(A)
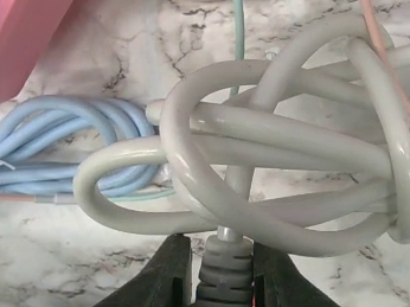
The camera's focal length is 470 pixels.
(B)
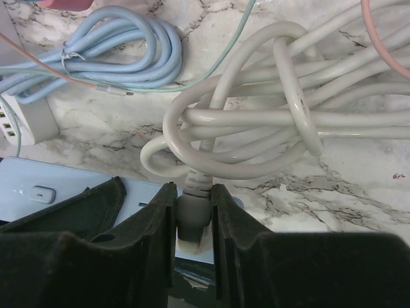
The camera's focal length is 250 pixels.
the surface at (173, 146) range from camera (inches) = 4
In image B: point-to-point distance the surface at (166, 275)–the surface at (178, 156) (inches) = 2
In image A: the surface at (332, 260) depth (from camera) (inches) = 9
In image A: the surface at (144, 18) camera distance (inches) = 9
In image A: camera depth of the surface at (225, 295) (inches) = 5
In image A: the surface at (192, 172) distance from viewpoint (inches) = 4
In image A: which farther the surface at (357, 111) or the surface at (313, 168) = surface at (357, 111)
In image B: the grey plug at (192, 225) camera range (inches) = 5
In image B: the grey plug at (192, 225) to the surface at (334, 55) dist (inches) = 5
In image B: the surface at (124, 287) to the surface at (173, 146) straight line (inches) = 3
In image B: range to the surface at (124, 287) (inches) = 2
